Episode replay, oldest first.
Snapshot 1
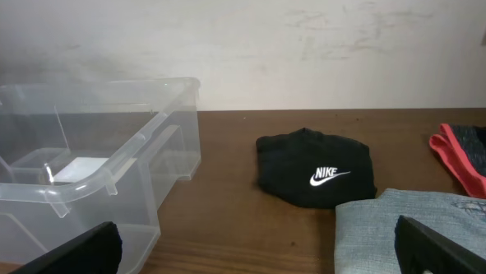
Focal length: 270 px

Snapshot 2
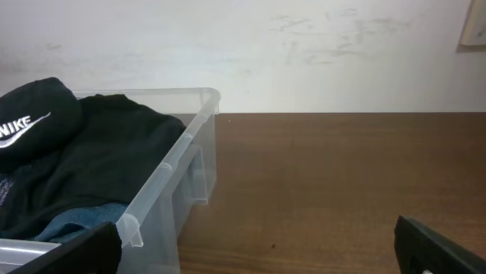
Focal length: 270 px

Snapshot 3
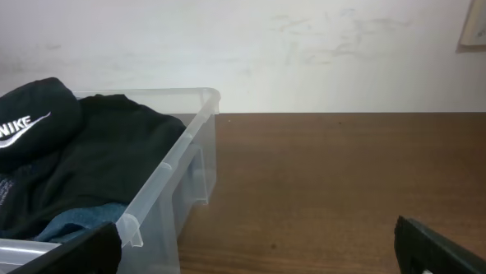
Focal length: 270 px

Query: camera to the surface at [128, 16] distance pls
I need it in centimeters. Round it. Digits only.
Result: 58
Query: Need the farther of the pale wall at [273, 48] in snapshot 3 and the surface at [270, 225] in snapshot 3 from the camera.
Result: pale wall at [273, 48] in snapshot 3
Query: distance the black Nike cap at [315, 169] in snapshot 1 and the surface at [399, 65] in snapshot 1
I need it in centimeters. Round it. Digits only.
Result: 33
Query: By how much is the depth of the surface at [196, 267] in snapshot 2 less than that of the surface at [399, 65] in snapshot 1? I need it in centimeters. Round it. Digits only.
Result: 24
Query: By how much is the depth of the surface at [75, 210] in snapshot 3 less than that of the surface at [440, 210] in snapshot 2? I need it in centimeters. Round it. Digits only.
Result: 12
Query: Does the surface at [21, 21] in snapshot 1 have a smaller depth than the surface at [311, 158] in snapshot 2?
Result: No.
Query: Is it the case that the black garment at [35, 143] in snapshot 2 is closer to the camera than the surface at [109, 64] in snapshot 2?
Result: Yes.
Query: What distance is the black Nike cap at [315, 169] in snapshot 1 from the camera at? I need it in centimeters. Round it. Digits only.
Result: 35
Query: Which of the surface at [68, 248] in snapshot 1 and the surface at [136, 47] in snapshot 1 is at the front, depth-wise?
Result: surface at [68, 248] in snapshot 1
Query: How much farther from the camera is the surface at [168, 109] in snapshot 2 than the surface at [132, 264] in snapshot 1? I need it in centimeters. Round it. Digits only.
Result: 12
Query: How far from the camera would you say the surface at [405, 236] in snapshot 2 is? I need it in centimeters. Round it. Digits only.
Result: 8
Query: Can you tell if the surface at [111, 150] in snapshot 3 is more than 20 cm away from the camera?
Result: Yes.
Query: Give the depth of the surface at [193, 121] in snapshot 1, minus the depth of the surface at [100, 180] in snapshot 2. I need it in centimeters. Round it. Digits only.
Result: 18
